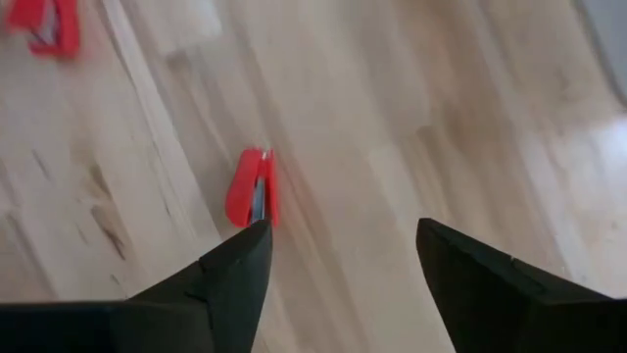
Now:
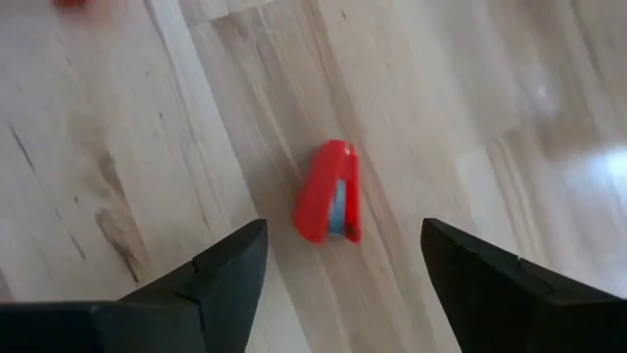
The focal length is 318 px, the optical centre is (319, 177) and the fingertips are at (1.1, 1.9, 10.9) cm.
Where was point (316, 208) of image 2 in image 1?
[240, 200]
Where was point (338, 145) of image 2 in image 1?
[254, 153]
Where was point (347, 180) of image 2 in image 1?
[265, 178]
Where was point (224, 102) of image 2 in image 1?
[178, 121]
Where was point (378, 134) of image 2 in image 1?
[299, 136]
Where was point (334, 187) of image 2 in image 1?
[254, 183]
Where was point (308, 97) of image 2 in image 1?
[240, 111]
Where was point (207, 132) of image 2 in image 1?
[166, 147]
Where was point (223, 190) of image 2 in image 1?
[181, 190]
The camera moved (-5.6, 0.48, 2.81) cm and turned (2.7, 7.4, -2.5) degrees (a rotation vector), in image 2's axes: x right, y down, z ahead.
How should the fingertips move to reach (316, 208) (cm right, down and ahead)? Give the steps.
Same point in image 1: (240, 200)
Lens distortion: small
Without the rotation = (240, 200) rotated by (-2.7, -7.4, 2.5) degrees = (193, 212)
Parallax in x = 193 - 316 = -123 px
Pixels from centre = 193 - 319 = -126 px
Depth = (focal length · move right - pixels from centre · move ahead) / parallax = (318 · (-5.6) - (-126) · 2.81) / (-123) = (-1780.8 - (-354.06)) / (-123) = -1426.74 / (-123) = 11.6 cm
Right of the camera = (x - centre x) · depth / focal length = (316 - 319) · 11.6 / 318 = -0.1 cm
Down from the camera = (y - centre y) · depth / focal length = (208 - 177) · 11.6 / 318 = 1.1 cm
Offset = (right, down, depth) - fingertips = (-0.1, 1.1, 11.6) - (1.1, 1.9, 10.9) = (-1.2, -0.8, 0.7) cm
Is that point where the fingertips would close? maybe
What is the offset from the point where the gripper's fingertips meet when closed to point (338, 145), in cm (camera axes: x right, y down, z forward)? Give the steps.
Same point in image 1: (254, 153)
Lens distortion: small
Without the rotation = (254, 153) rotated by (-2.7, -7.4, 2.5) degrees = (211, 164)
Parallax in x = 211 - 338 = -127 px
Pixels from centre = 211 - 319 = -108 px
Depth = (focal length · move right - pixels from centre · move ahead) / parallax = (318 · (-5.6) - (-108) · 2.81) / (-127) = (-1780.8 - (-303.48)) / (-127) = -1477.32 / (-127) = 11.6 cm
Right of the camera = (x - centre x) · depth / focal length = (338 - 319) · 11.6 / 318 = 0.7 cm
Down from the camera = (y - centre y) · depth / focal length = (145 - 177) · 11.6 / 318 = -1.2 cm
Offset = (right, down, depth) - fingertips = (0.7, -1.2, 11.6) - (1.1, 1.9, 10.9) = (-0.4, -3.1, 0.7) cm
Is that point where the fingertips would close? no
